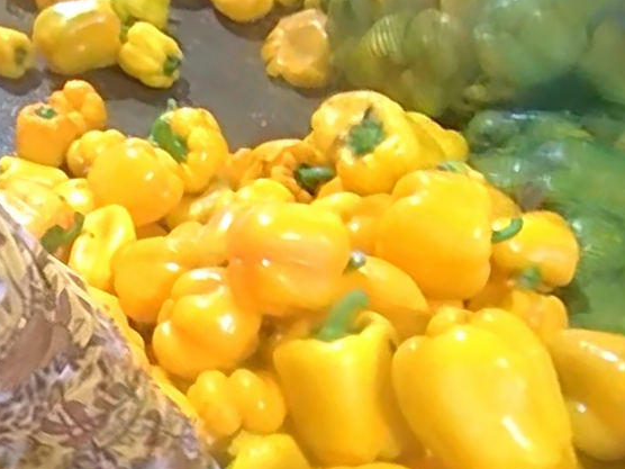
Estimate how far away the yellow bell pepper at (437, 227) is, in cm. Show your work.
Edge pixels: (437, 170), (438, 301)
Physical span ≈ 9.3 cm
Apparent span = √((438 − 437)² + (301 − 170)²) = 131 px
Focal length ≈ 740 px
Depth = focal length × physical span ÷ apparent span = 740 × 9.3 ÷ 131 = 52.5 cm
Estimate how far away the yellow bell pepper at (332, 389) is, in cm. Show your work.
Edge pixels: (355, 291), (355, 465)
Physical span ≈ 11.6 cm
Apparent span = 465 − 291 = 174 px
Depth = focal length × physical span ÷ apparent span = 740 × 11.6 ÷ 174 = 49.3 cm
